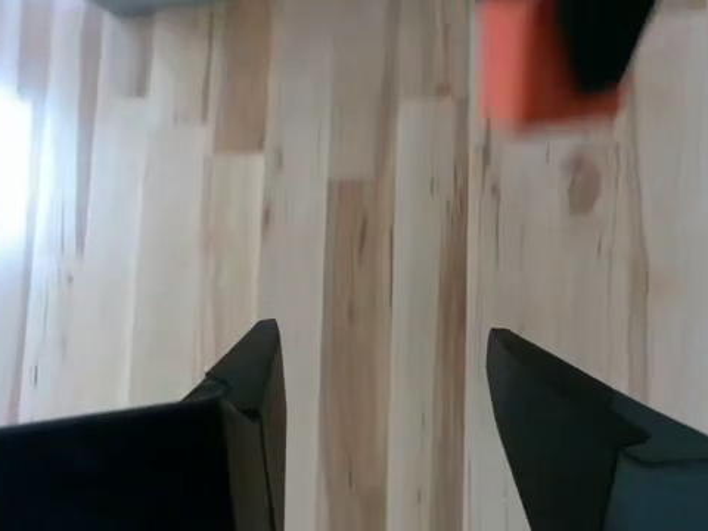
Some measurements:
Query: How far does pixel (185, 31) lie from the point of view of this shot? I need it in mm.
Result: Estimated at 341 millimeters.
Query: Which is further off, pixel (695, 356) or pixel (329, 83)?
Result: Pixel (329, 83) is further.
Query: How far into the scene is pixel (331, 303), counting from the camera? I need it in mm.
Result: 294 millimeters, roughly.
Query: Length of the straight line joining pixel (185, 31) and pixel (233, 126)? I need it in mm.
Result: It comes to 82 millimeters.
